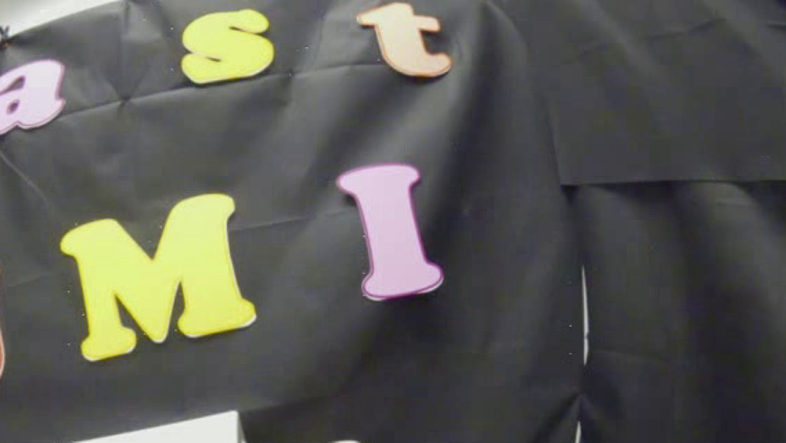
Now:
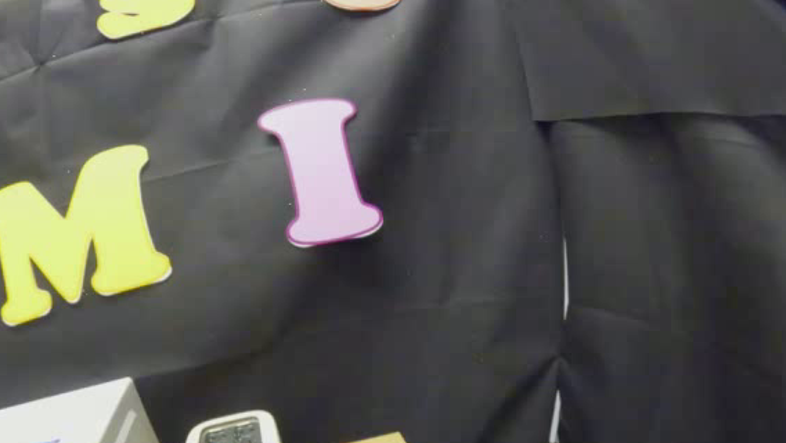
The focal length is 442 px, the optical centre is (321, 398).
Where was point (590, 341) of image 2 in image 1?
[607, 378]
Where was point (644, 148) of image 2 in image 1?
[653, 210]
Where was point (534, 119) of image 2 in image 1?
[561, 183]
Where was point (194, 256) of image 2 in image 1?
[277, 305]
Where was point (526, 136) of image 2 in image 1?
[554, 199]
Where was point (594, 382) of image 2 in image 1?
[611, 415]
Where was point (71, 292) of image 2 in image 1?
[157, 332]
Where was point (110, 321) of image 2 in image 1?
[192, 360]
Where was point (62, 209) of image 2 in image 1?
[150, 251]
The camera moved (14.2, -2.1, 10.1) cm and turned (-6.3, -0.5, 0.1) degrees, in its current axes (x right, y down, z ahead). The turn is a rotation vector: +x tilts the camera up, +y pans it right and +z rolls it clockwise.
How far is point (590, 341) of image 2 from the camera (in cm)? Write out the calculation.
Match in image 1: (607, 378)
Lens distortion: too large to triangulate
Estimated depth: about 80.5 cm
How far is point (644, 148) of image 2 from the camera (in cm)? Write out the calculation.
Match in image 1: (653, 210)
Lens distortion: too large to triangulate
Estimated depth: about 46.0 cm
